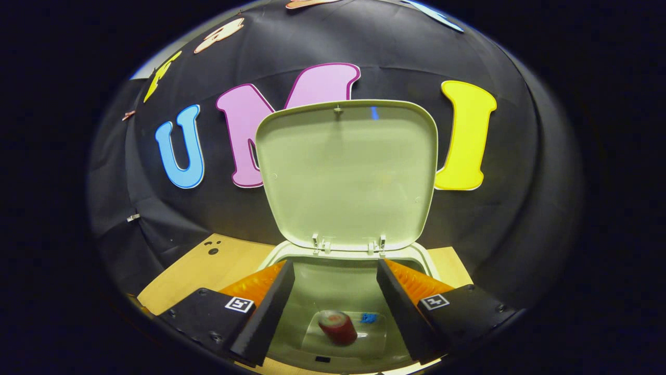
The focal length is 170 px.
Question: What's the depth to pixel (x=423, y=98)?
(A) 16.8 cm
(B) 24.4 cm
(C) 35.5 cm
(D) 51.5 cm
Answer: B

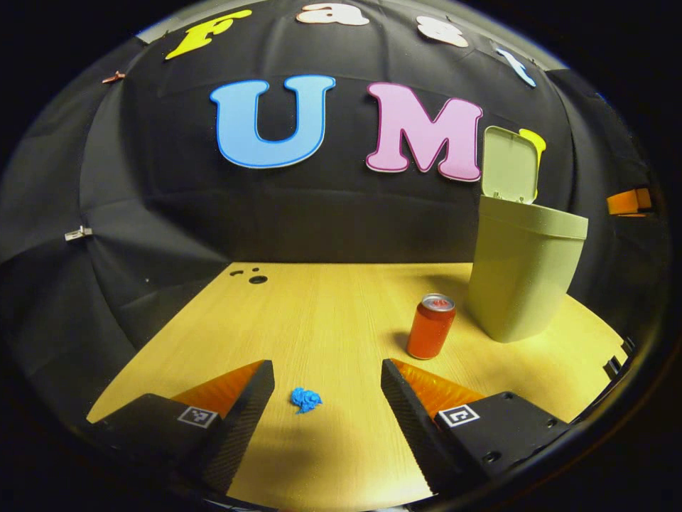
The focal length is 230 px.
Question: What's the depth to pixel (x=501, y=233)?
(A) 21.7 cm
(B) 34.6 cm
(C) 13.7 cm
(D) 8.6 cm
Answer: B

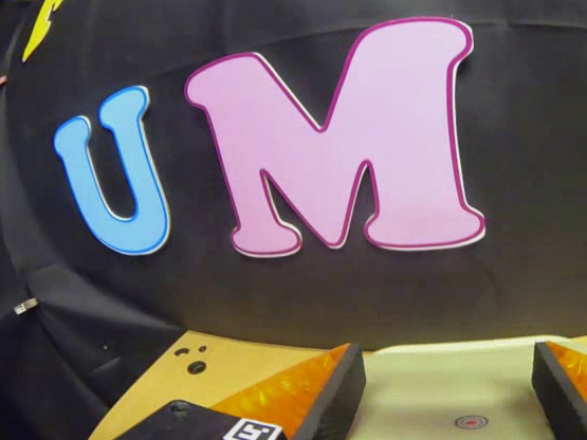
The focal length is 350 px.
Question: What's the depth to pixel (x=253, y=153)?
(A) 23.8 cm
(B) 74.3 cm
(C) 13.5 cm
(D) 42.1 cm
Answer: D

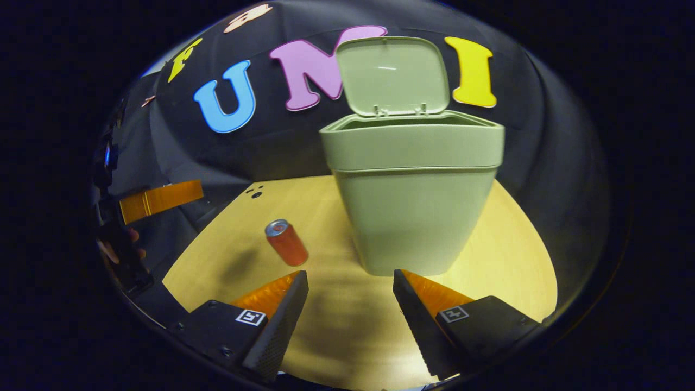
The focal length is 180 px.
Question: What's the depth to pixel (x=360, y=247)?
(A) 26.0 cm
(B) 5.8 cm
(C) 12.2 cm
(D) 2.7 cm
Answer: A

